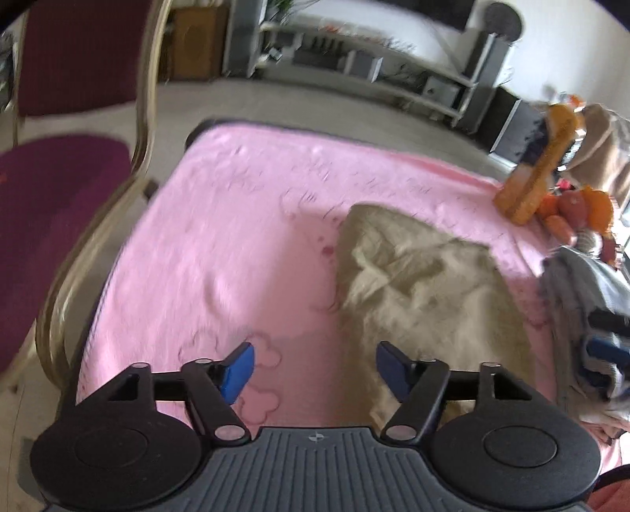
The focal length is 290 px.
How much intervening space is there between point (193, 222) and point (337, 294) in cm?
17.6

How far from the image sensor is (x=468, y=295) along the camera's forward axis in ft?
0.871

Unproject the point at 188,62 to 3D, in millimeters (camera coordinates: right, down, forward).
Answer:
(-901, -1501, 1483)

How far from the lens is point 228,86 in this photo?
165.8 centimetres

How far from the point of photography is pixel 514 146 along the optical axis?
5.751ft

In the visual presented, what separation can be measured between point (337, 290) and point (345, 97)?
2054mm

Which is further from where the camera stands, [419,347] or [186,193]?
[186,193]

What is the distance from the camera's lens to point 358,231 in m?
0.301

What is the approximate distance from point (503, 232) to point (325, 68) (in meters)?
1.932

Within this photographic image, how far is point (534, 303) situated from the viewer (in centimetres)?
34.0

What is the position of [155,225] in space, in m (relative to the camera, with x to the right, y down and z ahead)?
(-0.182, -0.059, 0.288)

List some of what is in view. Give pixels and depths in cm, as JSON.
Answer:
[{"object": "pink cloth", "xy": [221, 252], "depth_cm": 28.3}, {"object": "khaki garment", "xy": [425, 291], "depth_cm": 25.8}]

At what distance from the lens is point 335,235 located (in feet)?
1.087

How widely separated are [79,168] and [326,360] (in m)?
0.404

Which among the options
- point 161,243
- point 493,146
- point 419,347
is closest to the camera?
point 419,347

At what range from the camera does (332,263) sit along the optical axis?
0.303m

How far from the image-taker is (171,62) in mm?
1461

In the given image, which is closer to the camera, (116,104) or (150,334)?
(150,334)
